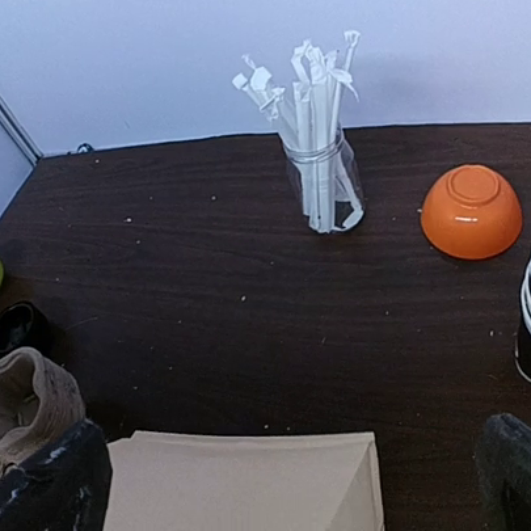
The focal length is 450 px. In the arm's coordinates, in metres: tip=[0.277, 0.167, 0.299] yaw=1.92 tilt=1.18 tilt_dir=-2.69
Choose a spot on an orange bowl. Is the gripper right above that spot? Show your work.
Orange bowl: at (471, 215)
Where the gripper would land: (390, 519)
Gap right in the picture ≈ 0.124 m
Gap up in the picture ≈ 0.267 m
Picture right, in the arm's axes = (cos(yaw), sin(yaw)) = (cos(1.92), sin(1.92)) = (-0.342, 0.940)
Picture up, in the arm's axes = (-sin(yaw), cos(yaw)) = (-0.940, -0.342)
Move = gap right × picture right + gap up × picture up = 0.124 × (-0.342, 0.940) + 0.267 × (-0.940, -0.342) = (-0.293, 0.025) m
Goal = tip + move = (0.277, 0.167) + (-0.293, 0.025) = (-0.016, 0.192) m
Length of the move = √((-0.293)² + 0.025²) = 0.294 m
Lined up (within 0.02 m)? 0.294 ≥ 0.02, so no
